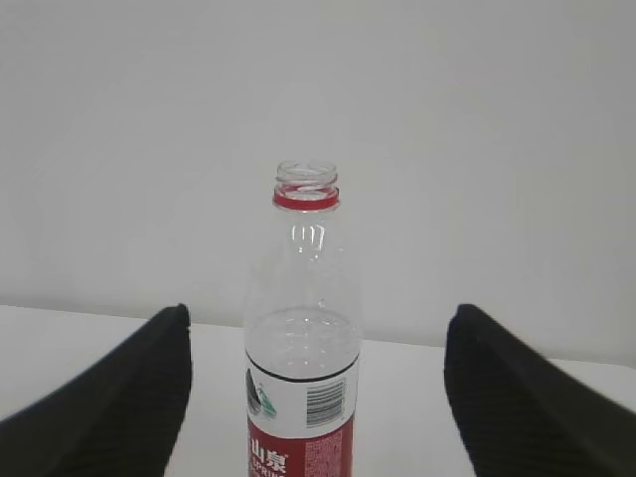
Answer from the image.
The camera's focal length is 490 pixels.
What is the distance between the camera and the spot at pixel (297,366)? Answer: 0.234 m
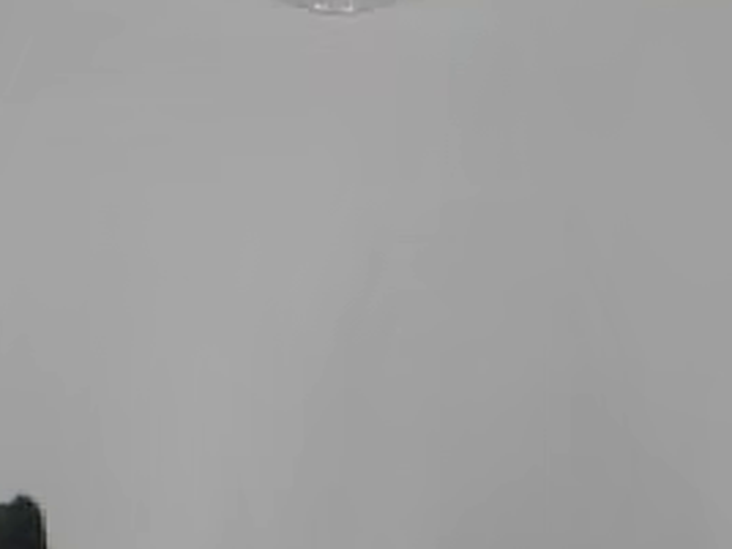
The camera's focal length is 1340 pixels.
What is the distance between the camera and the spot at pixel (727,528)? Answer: 0.361 m
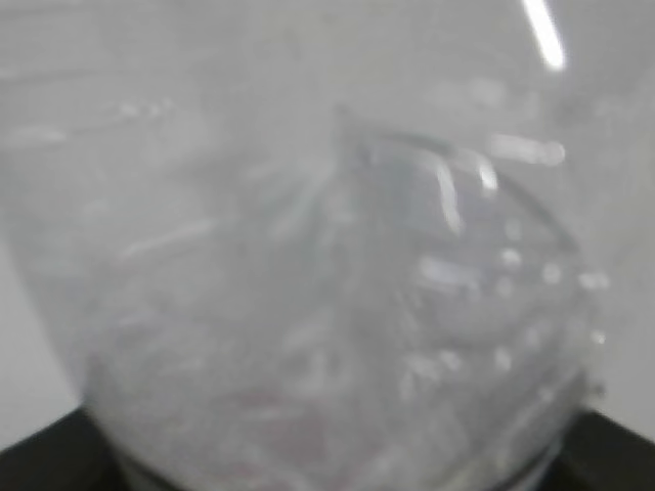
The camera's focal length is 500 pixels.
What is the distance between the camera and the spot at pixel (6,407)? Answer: 0.315 m
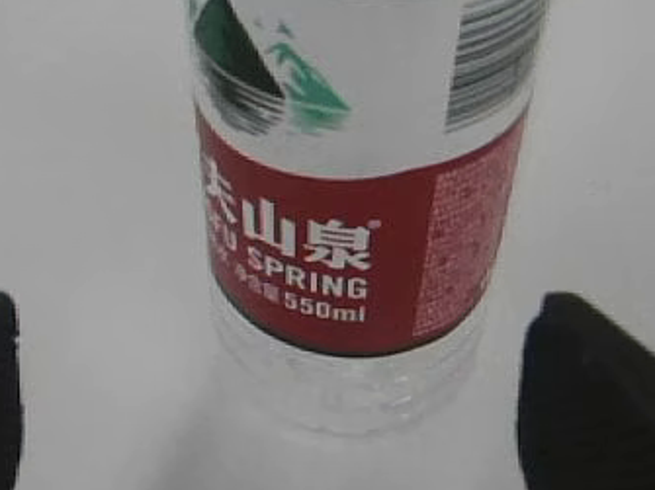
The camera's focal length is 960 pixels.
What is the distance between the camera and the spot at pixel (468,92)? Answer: 0.147 m
